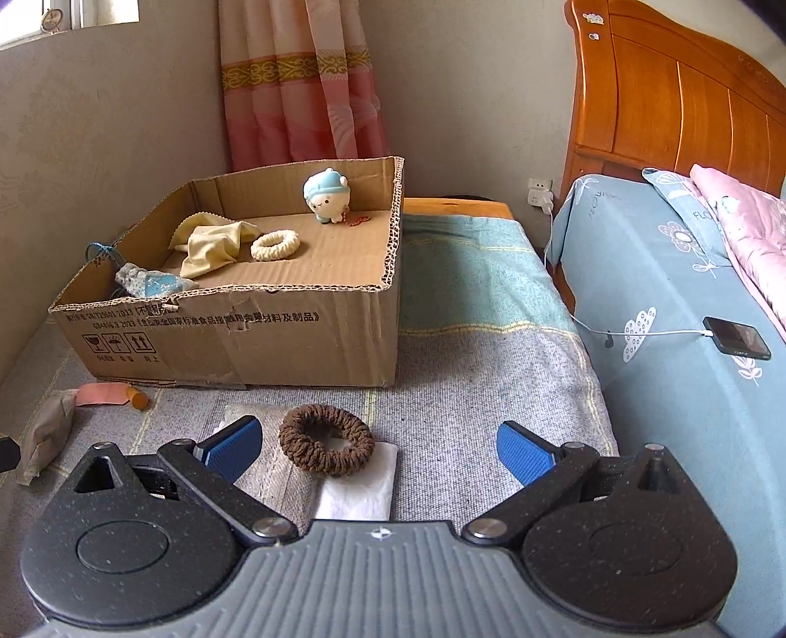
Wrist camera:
Q: I need the actual distance from the brown scrunchie located at (307, 453) to the round blue-and-white plush toy located at (325, 191), not the on-screen one. No need to be exact.
A: Somewhere around 10 inches.
Q: How far away does the cardboard box sit from the point where this was shot? No need to be exact.
A: About 7 inches.
Q: Distance from camera: which is greater, the cream scrunchie located at (276, 244) or the brown scrunchie located at (307, 453)?
A: The cream scrunchie is further.
Q: Does a 1.2 inches opening suffice to grasp the brown scrunchie located at (307, 453) across its width? Reply YES or NO.
A: NO
